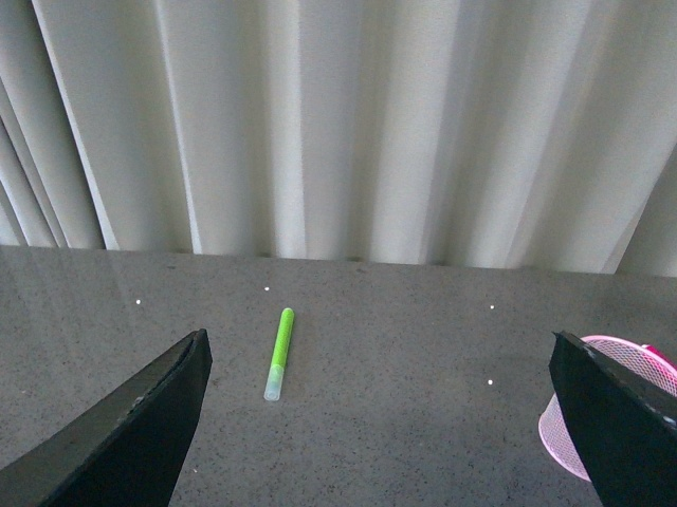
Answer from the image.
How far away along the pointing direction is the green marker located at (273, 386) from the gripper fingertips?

0.234 m ahead.

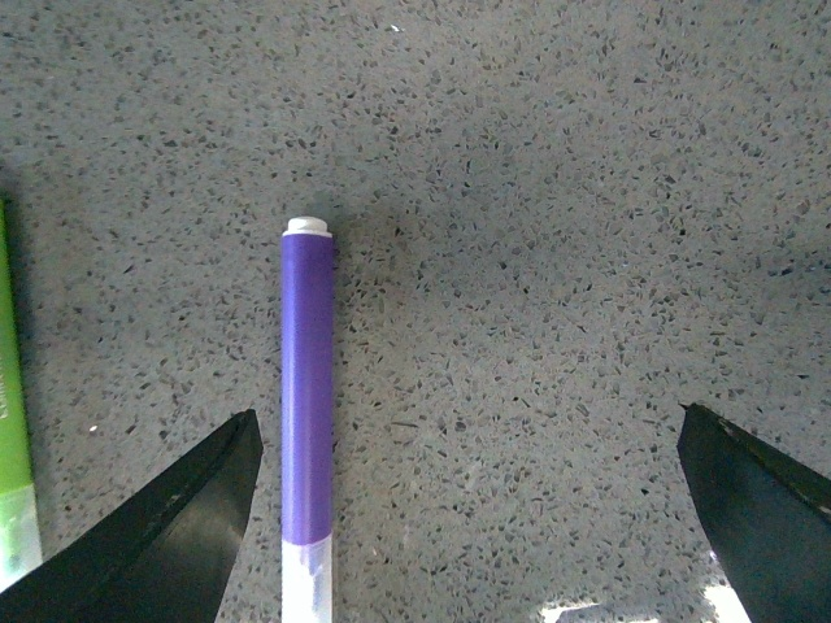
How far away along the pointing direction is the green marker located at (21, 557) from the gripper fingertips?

0.025 m ahead.

